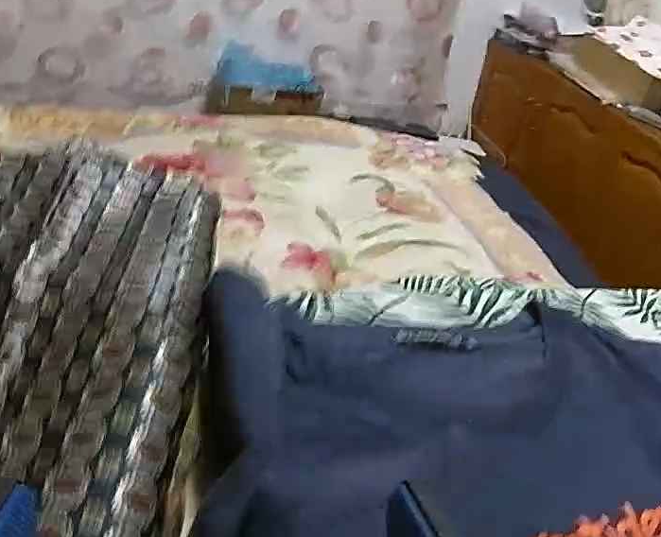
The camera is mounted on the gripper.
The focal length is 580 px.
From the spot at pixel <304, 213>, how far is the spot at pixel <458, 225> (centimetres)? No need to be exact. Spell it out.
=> Thirty-two centimetres
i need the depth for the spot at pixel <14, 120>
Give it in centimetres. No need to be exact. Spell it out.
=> One hundred six centimetres
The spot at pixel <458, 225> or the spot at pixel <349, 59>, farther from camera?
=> The spot at pixel <349, 59>
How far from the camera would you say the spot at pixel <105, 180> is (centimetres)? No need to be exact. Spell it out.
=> Twenty-eight centimetres
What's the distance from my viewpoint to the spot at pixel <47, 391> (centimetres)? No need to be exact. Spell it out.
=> Eighteen centimetres
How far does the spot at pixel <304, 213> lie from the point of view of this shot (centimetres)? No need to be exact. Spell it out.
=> One hundred three centimetres
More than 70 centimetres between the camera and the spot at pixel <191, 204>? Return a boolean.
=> False
